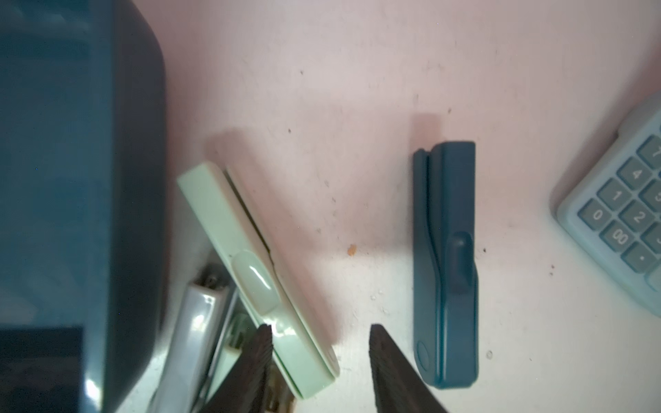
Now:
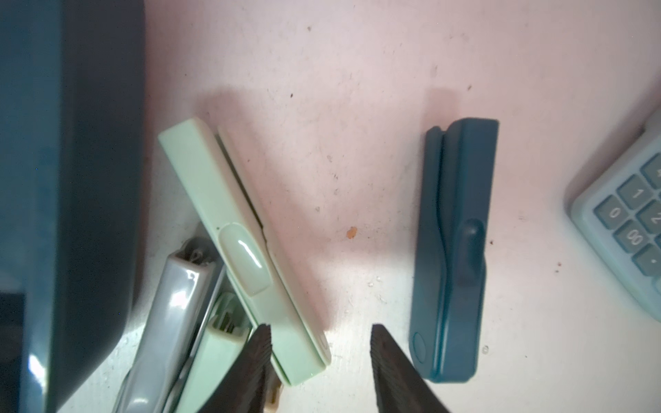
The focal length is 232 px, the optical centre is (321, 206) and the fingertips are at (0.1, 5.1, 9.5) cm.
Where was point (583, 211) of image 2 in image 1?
[568, 215]
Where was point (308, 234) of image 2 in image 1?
[312, 254]
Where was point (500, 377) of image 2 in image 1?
[505, 381]
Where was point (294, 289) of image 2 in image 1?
[300, 306]
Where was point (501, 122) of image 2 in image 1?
[477, 142]
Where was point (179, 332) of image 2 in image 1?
[198, 354]
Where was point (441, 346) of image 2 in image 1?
[442, 353]
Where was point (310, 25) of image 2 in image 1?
[302, 69]
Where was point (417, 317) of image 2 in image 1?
[418, 327]
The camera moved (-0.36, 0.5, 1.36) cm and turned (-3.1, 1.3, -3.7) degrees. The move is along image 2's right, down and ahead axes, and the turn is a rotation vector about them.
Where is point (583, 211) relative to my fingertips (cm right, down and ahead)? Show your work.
Match in image 1: (568, 215)
Lens distortion: small
With the camera's turn undone = (568, 215) rotated by (3.1, -1.3, 3.7) degrees = (556, 218)
Parallax in x = 556 - 583 = -27 px
Pixels from centre = 556 - 321 = 235 px
Depth = (focal length * move right - pixels from centre * move ahead) / parallax = (232 * (-0.36) - 235 * 1.36) / (-27) = (-83.52 - 319.6) / (-27) = -403.12 / (-27) = 14.9 cm
Right of the camera = (x - centre x) * depth / focal length = (583 - 321) * 14.9 / 232 = 16.8 cm
Down from the camera = (y - centre y) * depth / focal length = (211 - 206) * 14.9 / 232 = 0.3 cm
From the fingertips = (right, down, depth) - fingertips = (16.8, 0.3, 14.9) - (0.1, 5.1, 9.5) = (16.7, -4.8, 5.4) cm
Would closing now pinch that exact spot? no
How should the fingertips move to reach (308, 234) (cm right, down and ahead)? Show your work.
Match in image 1: (312, 254)
Lens distortion: small
With the camera's turn undone = (312, 254) rotated by (3.1, -1.3, 3.7) degrees = (304, 240)
Parallax in y = 240 - 234 = 6 px, too small to triangulate
Depth: about 14.6 cm
Right of the camera = (x - centre x) * depth / focal length = (308 - 321) * 14.6 / 232 = -0.8 cm
Down from the camera = (y - centre y) * depth / focal length = (234 - 206) * 14.6 / 232 = 1.8 cm
From the fingertips = (right, down, depth) - fingertips = (-0.8, 1.8, 14.6) - (0.1, 5.1, 9.5) = (-0.9, -3.3, 5.1) cm
Would closing now pinch that exact spot? no
